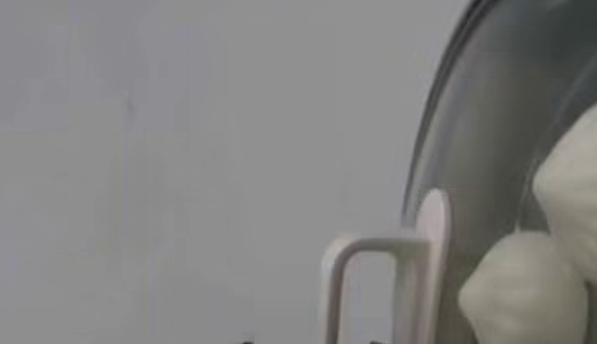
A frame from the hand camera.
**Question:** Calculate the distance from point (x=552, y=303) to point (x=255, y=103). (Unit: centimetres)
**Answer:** approx. 35.9 centimetres

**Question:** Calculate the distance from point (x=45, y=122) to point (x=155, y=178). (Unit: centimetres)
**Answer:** approx. 11.9 centimetres

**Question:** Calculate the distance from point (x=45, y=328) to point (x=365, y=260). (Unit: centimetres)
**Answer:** approx. 33.2 centimetres

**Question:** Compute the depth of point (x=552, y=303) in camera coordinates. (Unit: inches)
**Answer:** approx. 10.2 inches

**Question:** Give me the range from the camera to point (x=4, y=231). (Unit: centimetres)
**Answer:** approx. 53.3 centimetres

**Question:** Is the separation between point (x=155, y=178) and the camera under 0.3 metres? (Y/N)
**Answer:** N

